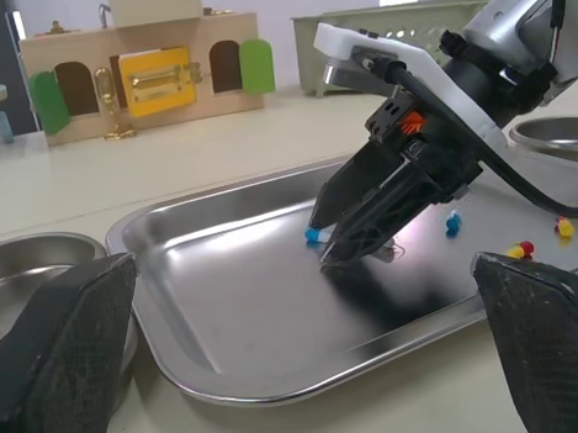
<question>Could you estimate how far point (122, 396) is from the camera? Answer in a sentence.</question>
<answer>It's roughly 7.8 in from the lens.</answer>
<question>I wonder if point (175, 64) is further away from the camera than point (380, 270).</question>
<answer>Yes</answer>
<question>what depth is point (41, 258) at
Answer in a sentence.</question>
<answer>The camera is 12.0 in from point (41, 258).</answer>
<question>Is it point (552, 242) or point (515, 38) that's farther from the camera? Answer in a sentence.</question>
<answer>It would be point (552, 242).</answer>
